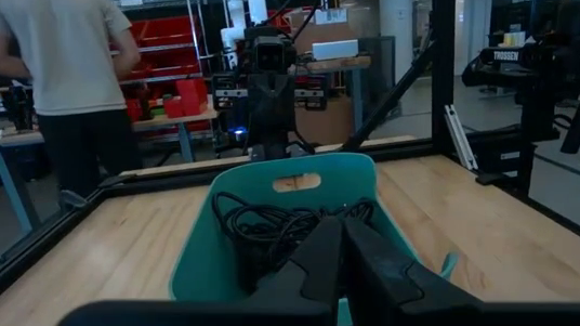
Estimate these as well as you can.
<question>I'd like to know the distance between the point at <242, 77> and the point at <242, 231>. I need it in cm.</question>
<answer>About 30.5 centimetres, straight-line.</answer>
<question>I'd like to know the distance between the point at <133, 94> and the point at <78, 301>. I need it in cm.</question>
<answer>About 215.6 centimetres, straight-line.</answer>
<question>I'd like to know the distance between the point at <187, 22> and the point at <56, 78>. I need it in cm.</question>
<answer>About 342.4 centimetres, straight-line.</answer>
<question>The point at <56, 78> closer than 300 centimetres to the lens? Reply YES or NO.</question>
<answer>YES</answer>
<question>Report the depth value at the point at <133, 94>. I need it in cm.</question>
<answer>About 234.6 centimetres from the camera.</answer>
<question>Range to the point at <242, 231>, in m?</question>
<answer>Somewhere near 0.382 metres.</answer>
